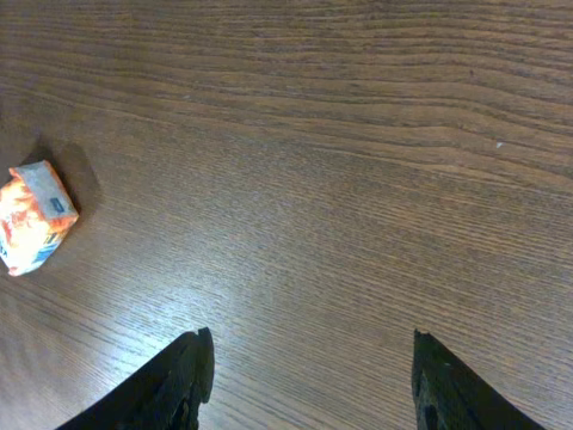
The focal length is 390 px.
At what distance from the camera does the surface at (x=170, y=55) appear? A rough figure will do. The camera is 22 centimetres from the surface at (x=170, y=55).
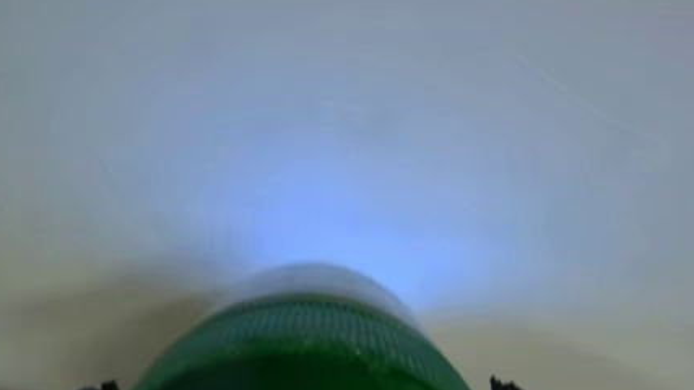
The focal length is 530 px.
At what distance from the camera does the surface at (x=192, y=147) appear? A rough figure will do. The camera is 21 centimetres from the surface at (x=192, y=147).
